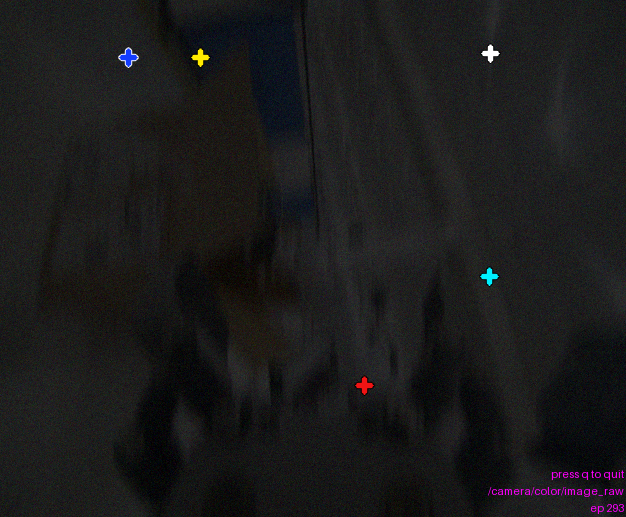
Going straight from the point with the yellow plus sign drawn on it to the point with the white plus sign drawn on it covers 4.45 m.
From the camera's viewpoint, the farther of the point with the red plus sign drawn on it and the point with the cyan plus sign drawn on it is the point with the cyan plus sign drawn on it.
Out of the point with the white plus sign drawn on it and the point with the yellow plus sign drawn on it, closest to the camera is the point with the yellow plus sign drawn on it.
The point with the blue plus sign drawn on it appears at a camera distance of 1.28 m.
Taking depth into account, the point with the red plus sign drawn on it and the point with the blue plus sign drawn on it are 2.08 m apart.
